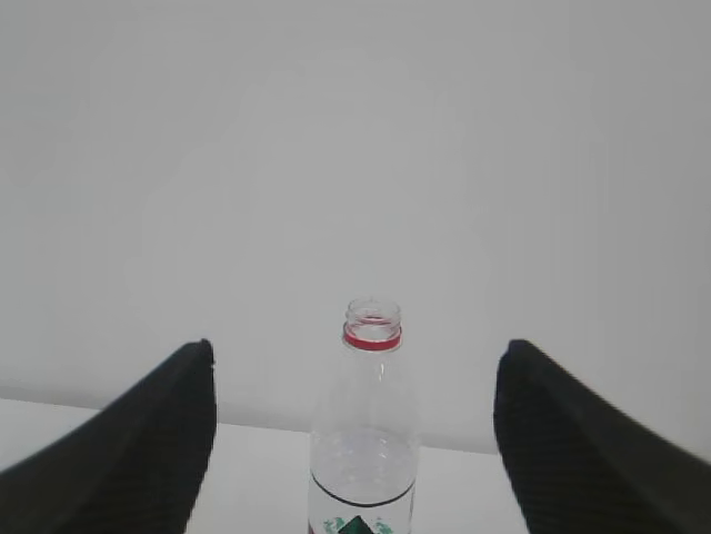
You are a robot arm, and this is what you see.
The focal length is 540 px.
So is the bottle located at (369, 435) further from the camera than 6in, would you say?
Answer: Yes.
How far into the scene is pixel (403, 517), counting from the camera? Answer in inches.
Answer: 11.8in.
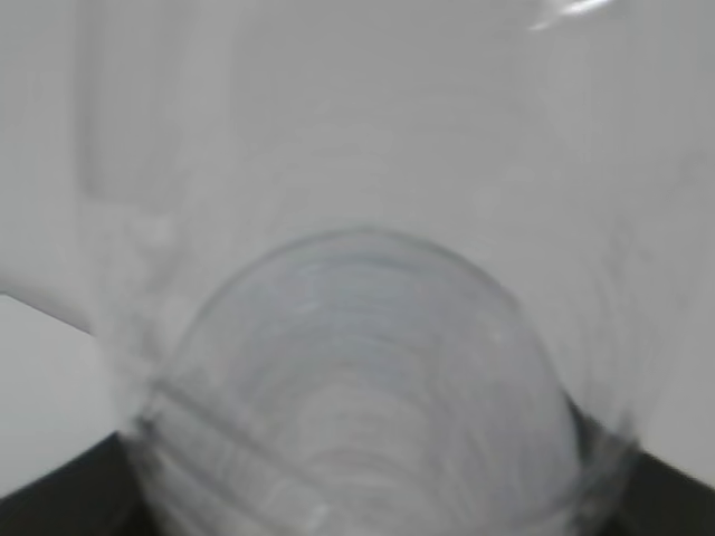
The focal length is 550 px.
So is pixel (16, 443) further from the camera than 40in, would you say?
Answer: No.
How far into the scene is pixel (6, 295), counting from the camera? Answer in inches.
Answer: 21.6in.
